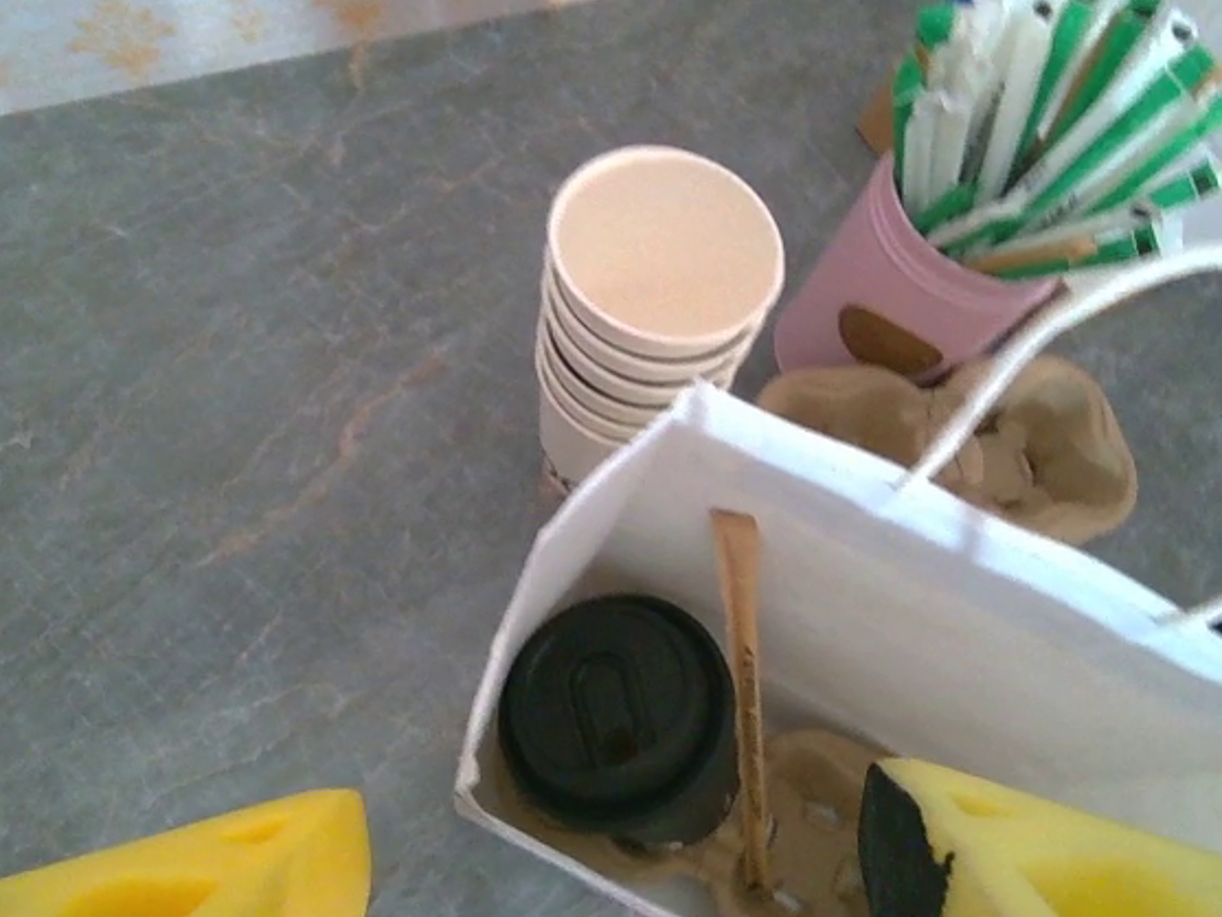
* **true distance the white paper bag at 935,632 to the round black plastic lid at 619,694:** 4.3 inches.
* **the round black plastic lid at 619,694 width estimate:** 3.3 inches.
